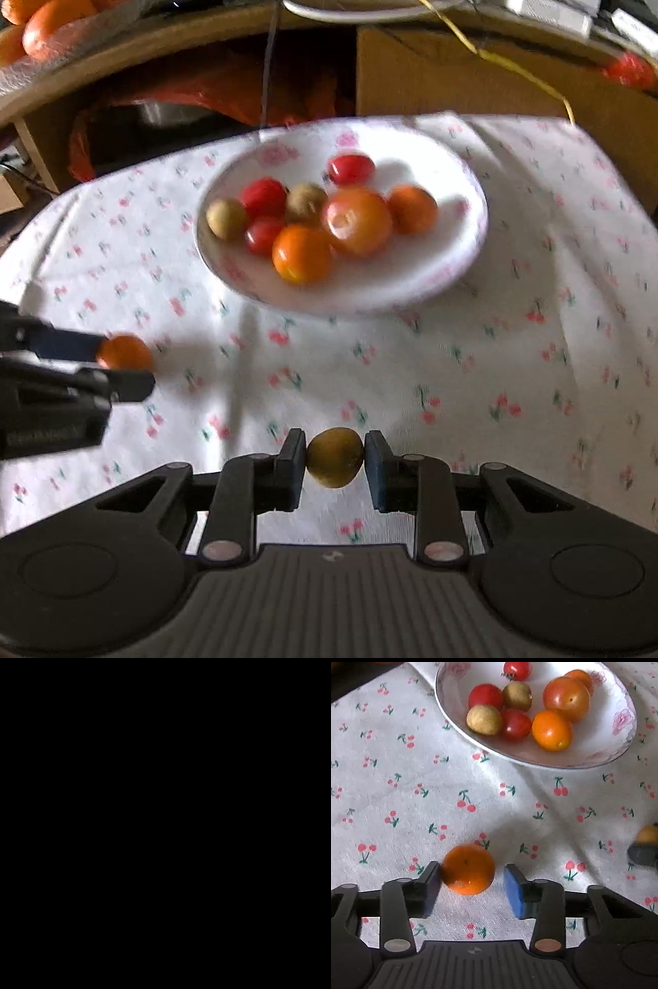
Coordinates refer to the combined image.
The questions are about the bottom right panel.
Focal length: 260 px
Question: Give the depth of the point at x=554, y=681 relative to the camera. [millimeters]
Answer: 181 millimeters

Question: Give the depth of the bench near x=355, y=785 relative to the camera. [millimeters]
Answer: 180 millimeters

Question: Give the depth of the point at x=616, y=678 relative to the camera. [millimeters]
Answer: 203 millimeters

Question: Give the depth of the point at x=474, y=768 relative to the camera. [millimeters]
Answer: 193 millimeters

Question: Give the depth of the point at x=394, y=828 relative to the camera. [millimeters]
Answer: 171 millimeters

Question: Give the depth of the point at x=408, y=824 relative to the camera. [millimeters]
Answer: 174 millimeters

